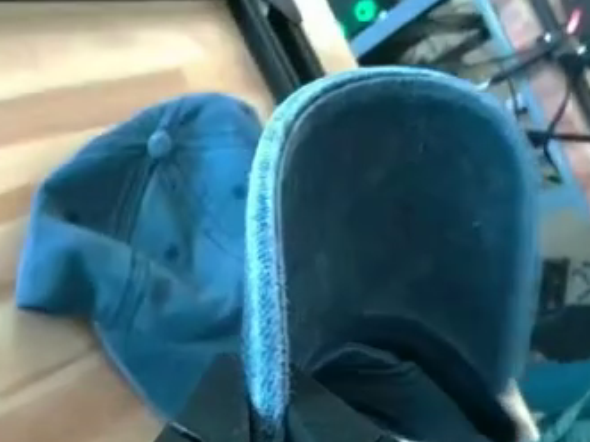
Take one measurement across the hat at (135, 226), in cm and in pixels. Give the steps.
True span ≈ 17.2 cm
Opposite edges: (122, 372), (147, 109)
Span in pixels = √((147 - 122)² + (372 - 109)²) = 264 px
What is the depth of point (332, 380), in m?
0.172
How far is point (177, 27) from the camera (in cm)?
48.9
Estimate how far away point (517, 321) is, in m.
0.169
